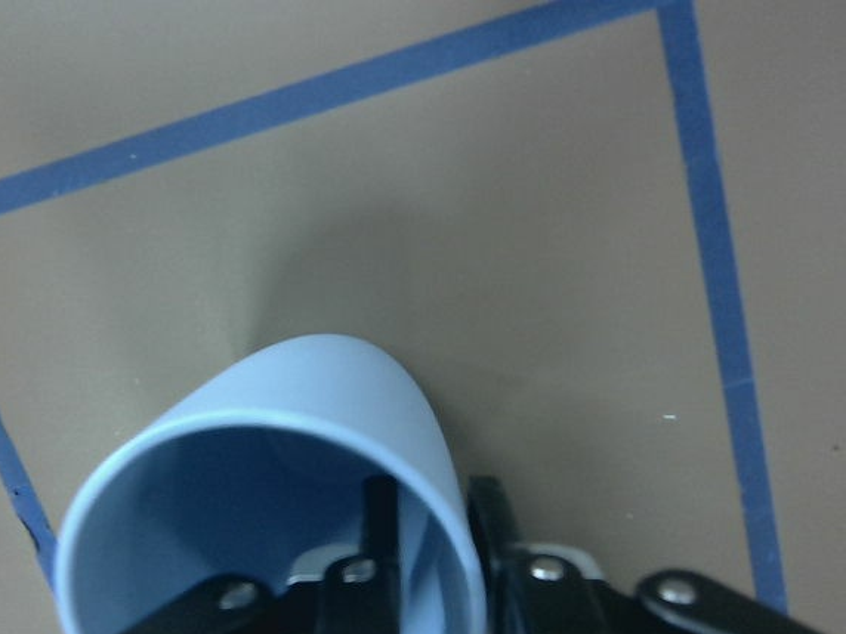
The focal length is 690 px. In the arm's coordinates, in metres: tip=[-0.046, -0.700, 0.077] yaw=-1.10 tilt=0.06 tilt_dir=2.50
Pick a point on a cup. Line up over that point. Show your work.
Cup: pixel (330, 398)
Where the gripper would land: (434, 520)
Gap right in the image ≈ -0.020 m
Gap up in the image ≈ 0.036 m
Image right, in the arm's axes = (cos(yaw), sin(yaw)) = (cos(-1.10), sin(-1.10)) = (0.454, -0.891)
Image up, in the arm's axes = (-sin(yaw), cos(yaw)) = (0.891, 0.454)
Move = gap right * image right + gap up * image up = -0.020 * (0.454, -0.891) + 0.036 * (0.891, 0.454) = (0.023, 0.034) m
Target = tip + move = (-0.046, -0.700) + (0.023, 0.034) = (-0.023, -0.666) m
Length of the move = sqrt(0.023^2 + 0.034^2) = 0.041 m
Lined up before moving (within 0.02 m)? 0.041 >= 0.02, so no
